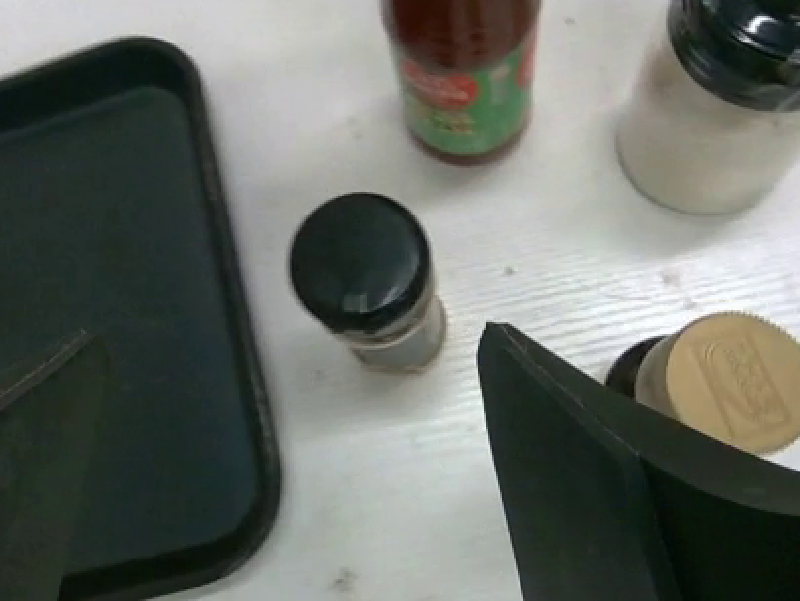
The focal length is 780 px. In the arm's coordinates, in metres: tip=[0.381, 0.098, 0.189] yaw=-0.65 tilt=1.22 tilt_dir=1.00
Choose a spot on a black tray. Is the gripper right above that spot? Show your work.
Black tray: at (24, 210)
Where the gripper would land: (399, 437)
Error right in the picture: about -0.173 m
Error up in the picture: about 0.111 m
Picture right, in the arm's axes = (cos(yaw), sin(yaw)) = (cos(-0.65), sin(-0.65)) = (0.796, -0.605)
Picture up, in the arm's axes = (-sin(yaw), cos(yaw)) = (0.605, 0.796)
Move = error right * picture right + error up * picture up = -0.173 * (0.796, -0.605) + 0.111 * (0.605, 0.796) = (-0.071, 0.193) m
New position = tip + move = (0.381, 0.098) + (-0.071, 0.193) = (0.310, 0.291) m
Distance to move = sqrt((-0.071)^2 + 0.193^2) = 0.206 m
Lined up (within 0.02 m)? 0.206 >= 0.02, so no
